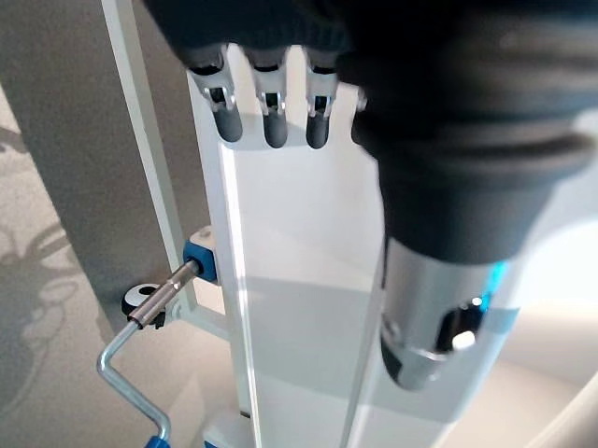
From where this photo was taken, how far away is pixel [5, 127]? approximately 42.2 cm
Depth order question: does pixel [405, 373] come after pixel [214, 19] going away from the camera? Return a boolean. true
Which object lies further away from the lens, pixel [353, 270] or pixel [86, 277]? pixel [86, 277]
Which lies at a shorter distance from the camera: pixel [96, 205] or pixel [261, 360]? pixel [261, 360]
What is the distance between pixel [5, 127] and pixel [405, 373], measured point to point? approximately 61.0 cm
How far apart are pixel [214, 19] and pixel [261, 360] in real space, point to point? approximately 29.7 cm
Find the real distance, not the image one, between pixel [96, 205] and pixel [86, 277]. approximately 13.7 cm
